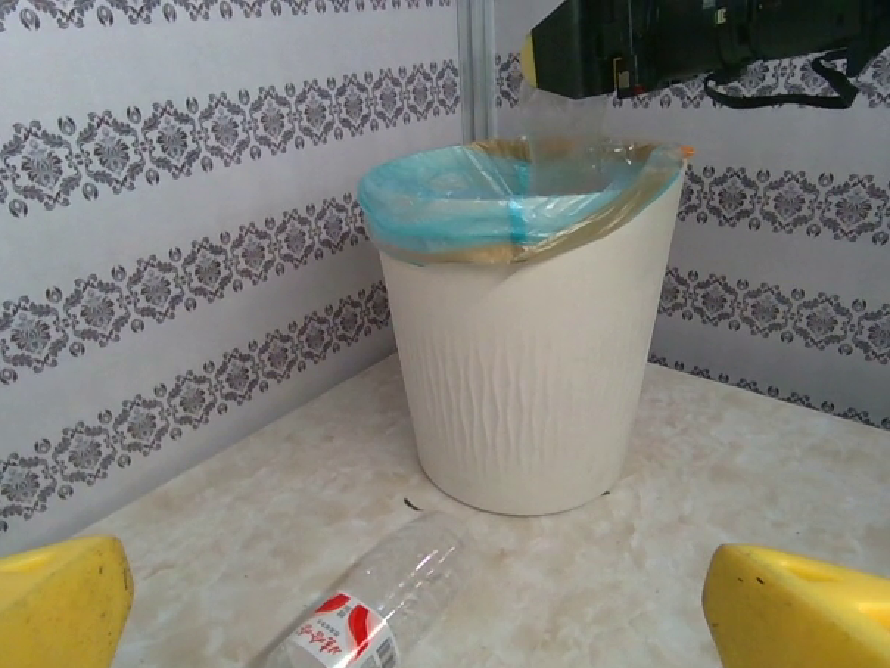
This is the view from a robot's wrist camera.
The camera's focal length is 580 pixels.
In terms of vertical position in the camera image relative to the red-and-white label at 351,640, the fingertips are further up.
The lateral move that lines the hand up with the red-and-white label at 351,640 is 1.6 inches to the left.
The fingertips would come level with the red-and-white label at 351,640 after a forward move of 7.4 inches.
